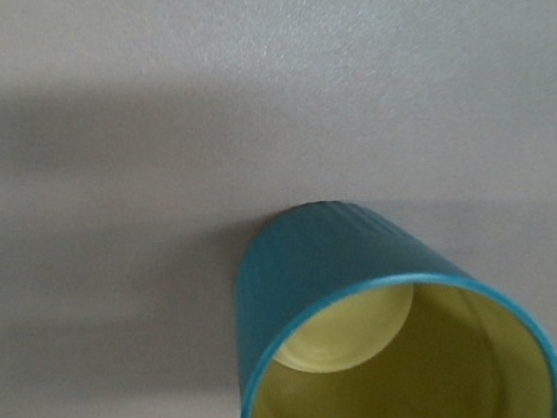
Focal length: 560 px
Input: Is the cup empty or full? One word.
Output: Empty
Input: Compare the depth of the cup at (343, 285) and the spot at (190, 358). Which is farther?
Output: The spot at (190, 358)
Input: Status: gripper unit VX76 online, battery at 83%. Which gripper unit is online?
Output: Unit VX76
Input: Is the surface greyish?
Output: Yes, it is.
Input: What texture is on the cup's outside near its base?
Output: It has fine ridges running along its side.
